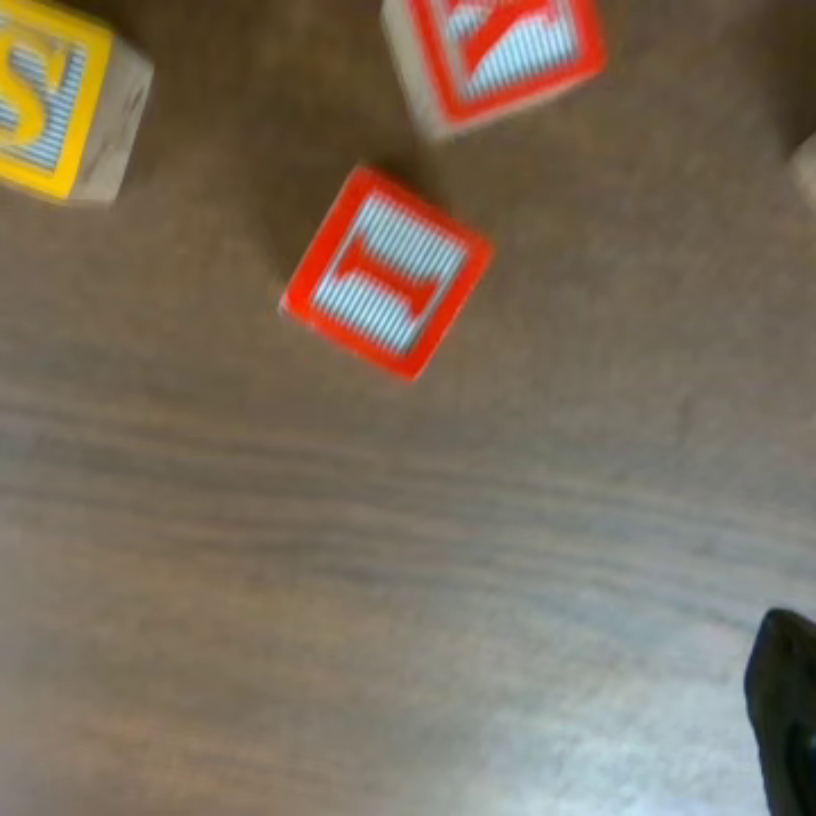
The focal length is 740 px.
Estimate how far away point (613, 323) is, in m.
0.172
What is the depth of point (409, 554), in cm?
18.7
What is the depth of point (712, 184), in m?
0.165
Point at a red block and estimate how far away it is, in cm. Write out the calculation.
Pixel: (393, 268)
Edge pixels: (344, 345), (428, 205)
Size in pixels = sqrt((428 - 344)^2 + (345 - 205)^2) = 163 px
Actual size: about 3.0 cm
Distance = focal length * actual size / size in pixels = 740 * 3.0 / 163 = 13.6 cm
